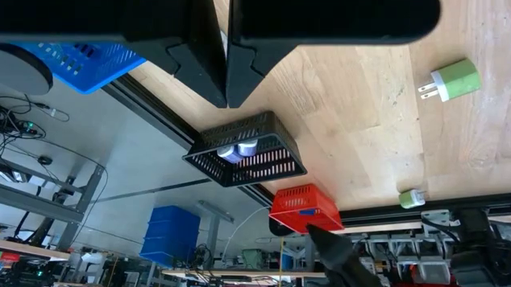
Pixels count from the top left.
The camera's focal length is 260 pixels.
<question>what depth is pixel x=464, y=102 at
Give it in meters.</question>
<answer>Looks like 0.316 metres.</answer>
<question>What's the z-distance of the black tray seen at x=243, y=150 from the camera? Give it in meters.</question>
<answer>Depth: 0.391 metres.</answer>
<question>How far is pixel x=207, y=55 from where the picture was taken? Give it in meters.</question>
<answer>Around 0.072 metres.</answer>
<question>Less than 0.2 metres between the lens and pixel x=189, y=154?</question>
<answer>No</answer>
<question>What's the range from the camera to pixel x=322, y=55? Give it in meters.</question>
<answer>About 0.279 metres.</answer>
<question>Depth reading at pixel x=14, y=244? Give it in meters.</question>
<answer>Roughly 1.569 metres from the viewpoint.</answer>
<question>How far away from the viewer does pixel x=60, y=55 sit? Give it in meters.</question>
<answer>0.254 metres from the camera.</answer>
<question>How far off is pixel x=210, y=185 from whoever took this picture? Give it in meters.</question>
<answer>Roughly 2.397 metres.</answer>
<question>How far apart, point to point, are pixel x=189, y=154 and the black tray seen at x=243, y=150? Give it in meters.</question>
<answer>0.078 metres or so.</answer>
